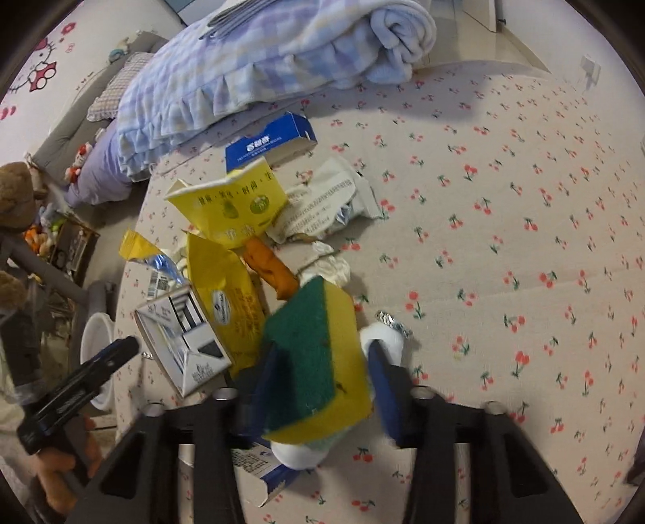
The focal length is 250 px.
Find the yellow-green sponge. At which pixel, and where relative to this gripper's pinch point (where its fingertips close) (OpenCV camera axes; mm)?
(314,363), offset (-6, -1, -21)

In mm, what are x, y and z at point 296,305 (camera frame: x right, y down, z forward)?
(-17, 13, 145)

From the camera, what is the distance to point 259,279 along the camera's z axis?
8.15 inches

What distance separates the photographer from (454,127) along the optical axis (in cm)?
18.7

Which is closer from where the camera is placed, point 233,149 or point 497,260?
point 497,260

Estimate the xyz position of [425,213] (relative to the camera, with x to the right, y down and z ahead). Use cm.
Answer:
(7.8, -5.5, 17.6)

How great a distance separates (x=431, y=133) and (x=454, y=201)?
0.277 ft

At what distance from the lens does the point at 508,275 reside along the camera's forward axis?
0.142 metres

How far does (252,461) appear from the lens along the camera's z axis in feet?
0.391

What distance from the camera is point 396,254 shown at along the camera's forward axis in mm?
175

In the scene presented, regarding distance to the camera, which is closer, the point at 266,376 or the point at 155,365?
the point at 266,376

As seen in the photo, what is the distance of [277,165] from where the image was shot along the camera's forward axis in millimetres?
243

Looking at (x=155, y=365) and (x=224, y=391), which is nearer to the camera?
(x=224, y=391)

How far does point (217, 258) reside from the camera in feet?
0.523

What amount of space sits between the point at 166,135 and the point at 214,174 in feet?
0.450

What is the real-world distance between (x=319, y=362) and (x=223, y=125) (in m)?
0.362

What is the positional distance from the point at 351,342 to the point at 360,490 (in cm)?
12.1

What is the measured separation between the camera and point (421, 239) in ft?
0.563
